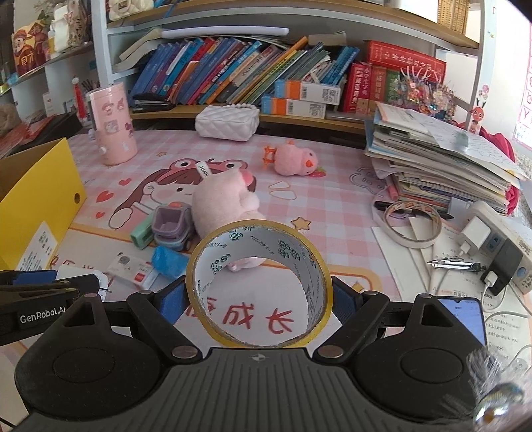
Prompt: With the gripper opened to 0.064 meters, will the small pink plush located at <289, 159> fit between the fingers? True or false?
Response: True

Prompt: Okay, and how long is the small pink plush located at <289, 159>? Answer in a sentence.
Response: In the real world, the longest dimension of the small pink plush located at <289, 159> is about 0.089 meters.

Prompt: If I'm looking through this camera, how far away is the small pink plush located at <289, 159>? Answer in a sentence.
Response: The camera is separated from the small pink plush located at <289, 159> by 0.378 meters.

Prompt: How far into the scene is the tape roll located at <242, 239>, counting from the camera? Answer in a sentence.
Response: The tape roll located at <242, 239> appears at a camera distance of 0.152 meters.

